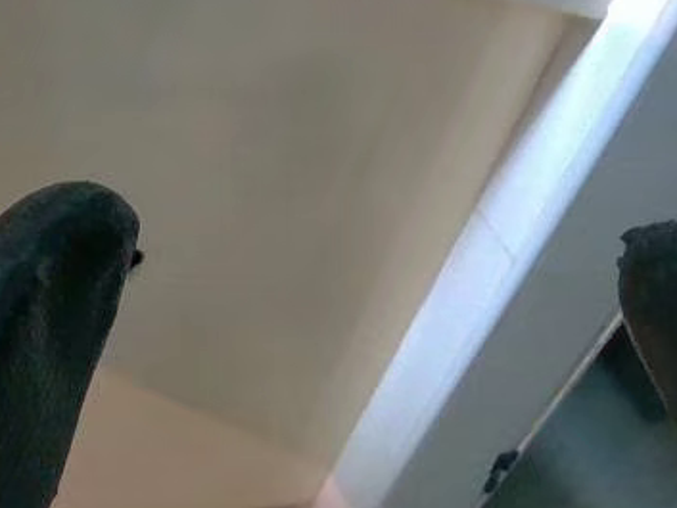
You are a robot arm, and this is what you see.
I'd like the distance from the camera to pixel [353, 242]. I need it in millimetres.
593 millimetres
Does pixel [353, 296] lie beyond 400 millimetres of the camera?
yes
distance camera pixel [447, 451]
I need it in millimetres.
720 millimetres
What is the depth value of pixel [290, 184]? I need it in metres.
0.52 metres
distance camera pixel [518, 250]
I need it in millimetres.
574 millimetres
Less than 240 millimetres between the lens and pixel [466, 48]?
no
